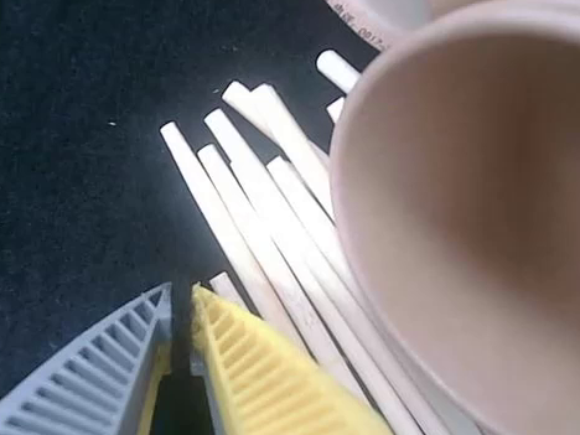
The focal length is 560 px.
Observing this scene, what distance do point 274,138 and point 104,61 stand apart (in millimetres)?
45

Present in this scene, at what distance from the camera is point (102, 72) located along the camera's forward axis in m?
0.132

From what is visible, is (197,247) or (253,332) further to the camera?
(197,247)

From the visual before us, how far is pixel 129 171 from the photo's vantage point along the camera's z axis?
134 mm

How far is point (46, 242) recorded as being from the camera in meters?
0.127

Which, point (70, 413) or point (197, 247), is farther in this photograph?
point (197, 247)

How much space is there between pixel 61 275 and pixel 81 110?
40 millimetres

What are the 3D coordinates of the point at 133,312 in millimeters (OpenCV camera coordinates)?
(-32, 20, 115)

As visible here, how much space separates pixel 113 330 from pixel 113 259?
2.3 centimetres

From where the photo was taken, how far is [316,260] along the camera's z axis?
13.6 centimetres

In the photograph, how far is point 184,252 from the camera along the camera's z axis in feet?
0.437

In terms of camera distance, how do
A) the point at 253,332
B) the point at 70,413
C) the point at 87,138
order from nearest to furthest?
1. the point at 70,413
2. the point at 253,332
3. the point at 87,138

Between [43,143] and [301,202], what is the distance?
64 millimetres

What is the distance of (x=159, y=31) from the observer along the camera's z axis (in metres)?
0.135

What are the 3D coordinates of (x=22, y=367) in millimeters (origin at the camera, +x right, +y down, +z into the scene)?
(-62, 35, 126)

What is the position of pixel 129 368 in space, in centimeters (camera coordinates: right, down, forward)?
(-2.9, 2.8, 10.2)

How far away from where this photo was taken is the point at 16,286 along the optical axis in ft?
0.414

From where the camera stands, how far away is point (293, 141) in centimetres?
13.6

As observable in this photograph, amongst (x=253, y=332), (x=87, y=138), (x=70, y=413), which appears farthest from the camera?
(x=87, y=138)

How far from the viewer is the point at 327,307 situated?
135 millimetres

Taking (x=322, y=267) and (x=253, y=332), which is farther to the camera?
(x=322, y=267)

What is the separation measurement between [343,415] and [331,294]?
0.147ft

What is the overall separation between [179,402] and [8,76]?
8.7 cm
